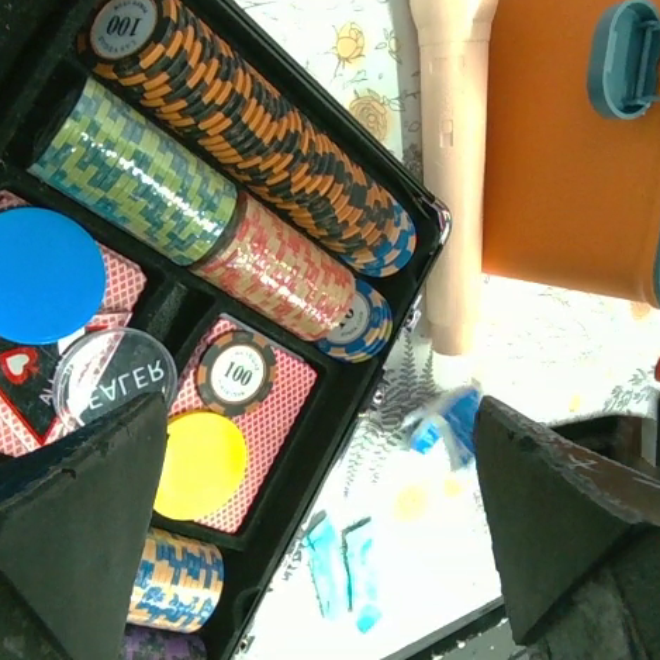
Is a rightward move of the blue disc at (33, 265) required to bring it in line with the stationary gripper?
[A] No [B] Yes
B
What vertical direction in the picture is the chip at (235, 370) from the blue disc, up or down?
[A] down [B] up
A
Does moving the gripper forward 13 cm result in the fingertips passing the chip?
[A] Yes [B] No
A
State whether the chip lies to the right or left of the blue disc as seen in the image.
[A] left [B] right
B
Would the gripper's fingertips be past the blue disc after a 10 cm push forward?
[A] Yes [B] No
A
